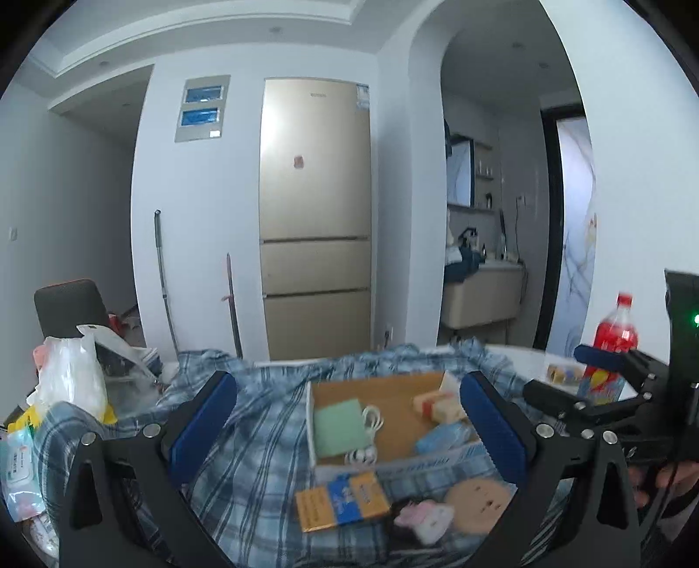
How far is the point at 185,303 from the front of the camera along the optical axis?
151.9 cm

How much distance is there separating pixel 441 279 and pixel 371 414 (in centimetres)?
129.4

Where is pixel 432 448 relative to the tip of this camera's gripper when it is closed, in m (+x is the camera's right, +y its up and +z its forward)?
(0.103, -0.154, 0.151)

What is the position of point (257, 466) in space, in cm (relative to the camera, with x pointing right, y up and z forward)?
(-11.5, -21.5, 27.1)

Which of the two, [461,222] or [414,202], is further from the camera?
[461,222]

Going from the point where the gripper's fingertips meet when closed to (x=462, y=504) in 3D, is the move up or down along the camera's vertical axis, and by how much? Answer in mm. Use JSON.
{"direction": "down", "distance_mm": 184}

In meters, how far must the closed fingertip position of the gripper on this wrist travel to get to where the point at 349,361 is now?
0.404

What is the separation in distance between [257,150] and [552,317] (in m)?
2.460

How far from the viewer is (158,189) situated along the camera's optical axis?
1.300m

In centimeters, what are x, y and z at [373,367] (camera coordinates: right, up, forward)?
(4.8, -14.7, 53.0)

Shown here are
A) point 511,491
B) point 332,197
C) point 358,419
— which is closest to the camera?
point 511,491

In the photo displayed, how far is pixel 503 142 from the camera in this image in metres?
1.869

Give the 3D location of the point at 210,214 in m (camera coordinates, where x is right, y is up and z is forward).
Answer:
(-0.859, 0.495, 1.452)

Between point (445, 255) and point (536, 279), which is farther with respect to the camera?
point (536, 279)

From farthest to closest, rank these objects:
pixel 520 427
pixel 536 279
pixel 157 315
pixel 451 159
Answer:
pixel 451 159 → pixel 536 279 → pixel 157 315 → pixel 520 427

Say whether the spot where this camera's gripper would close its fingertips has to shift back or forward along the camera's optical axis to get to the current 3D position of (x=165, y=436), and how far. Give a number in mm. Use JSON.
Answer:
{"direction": "back", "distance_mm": 73}

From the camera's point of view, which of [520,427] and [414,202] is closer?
[520,427]

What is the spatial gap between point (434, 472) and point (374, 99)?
6.891 feet

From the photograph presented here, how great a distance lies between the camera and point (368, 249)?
1272 millimetres

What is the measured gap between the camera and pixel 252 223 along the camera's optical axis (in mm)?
1545

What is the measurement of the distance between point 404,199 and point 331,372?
3.968 ft

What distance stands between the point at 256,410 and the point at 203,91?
1.940m

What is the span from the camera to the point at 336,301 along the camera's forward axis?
50.60 inches

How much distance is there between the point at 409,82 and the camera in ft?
3.877

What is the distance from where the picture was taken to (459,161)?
1984 mm

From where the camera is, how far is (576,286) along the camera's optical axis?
4.785 feet

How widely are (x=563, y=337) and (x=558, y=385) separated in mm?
1710
